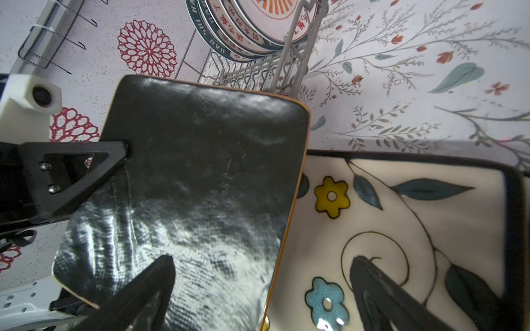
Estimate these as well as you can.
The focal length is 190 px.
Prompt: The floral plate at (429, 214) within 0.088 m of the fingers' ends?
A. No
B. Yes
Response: A

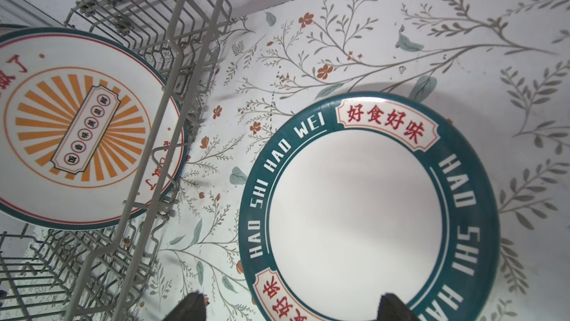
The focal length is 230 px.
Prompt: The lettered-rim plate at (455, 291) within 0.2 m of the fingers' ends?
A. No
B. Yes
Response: B

